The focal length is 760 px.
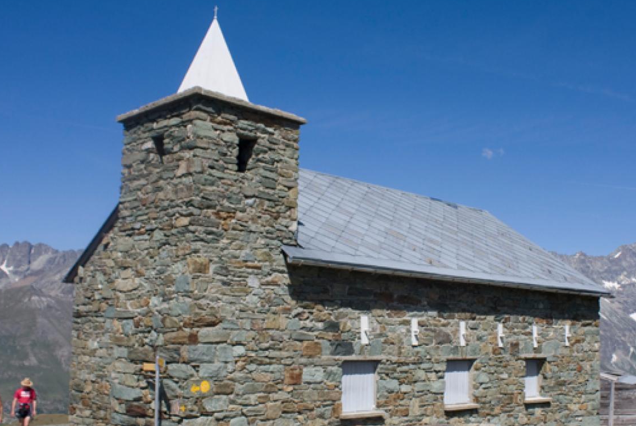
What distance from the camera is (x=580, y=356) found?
20336mm

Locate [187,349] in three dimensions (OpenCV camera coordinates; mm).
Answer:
(-2218, 2324, 12943)

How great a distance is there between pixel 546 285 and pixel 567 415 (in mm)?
3651

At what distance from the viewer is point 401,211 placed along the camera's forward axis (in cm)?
2087

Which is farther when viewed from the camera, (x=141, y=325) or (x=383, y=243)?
(x=383, y=243)

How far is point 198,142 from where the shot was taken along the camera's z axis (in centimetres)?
1351

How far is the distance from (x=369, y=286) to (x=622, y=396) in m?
10.4

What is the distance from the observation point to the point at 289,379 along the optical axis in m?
13.9

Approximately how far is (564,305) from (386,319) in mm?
6849

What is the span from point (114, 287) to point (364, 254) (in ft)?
16.9

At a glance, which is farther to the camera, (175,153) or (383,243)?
(383,243)

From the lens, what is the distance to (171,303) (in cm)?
1331

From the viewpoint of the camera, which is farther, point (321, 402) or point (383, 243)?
point (383, 243)

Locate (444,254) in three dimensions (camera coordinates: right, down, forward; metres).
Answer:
(3.14, 1.04, 18.71)

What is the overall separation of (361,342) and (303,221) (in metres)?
2.94

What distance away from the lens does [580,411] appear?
20.1 m

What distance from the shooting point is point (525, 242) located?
23830 millimetres

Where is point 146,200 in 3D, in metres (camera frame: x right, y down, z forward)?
(-3.22, -0.23, 14.43)

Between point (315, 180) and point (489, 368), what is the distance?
21.1 ft

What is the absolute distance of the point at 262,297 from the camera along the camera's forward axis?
1379cm

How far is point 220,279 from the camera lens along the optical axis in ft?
43.9
